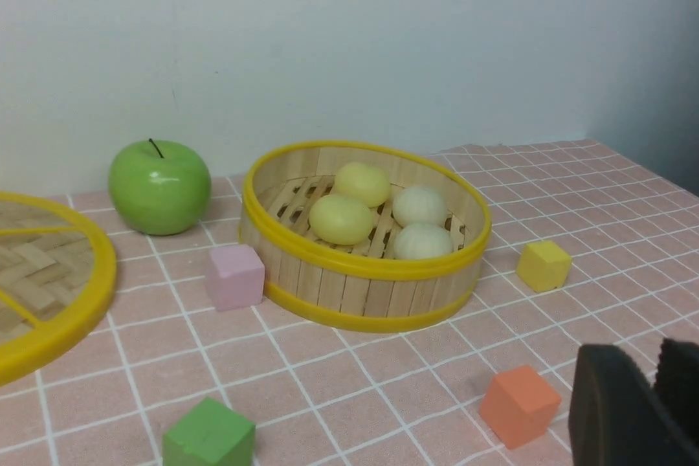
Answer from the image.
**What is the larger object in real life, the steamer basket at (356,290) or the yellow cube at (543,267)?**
The steamer basket.

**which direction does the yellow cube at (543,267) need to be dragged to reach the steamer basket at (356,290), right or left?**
Left.

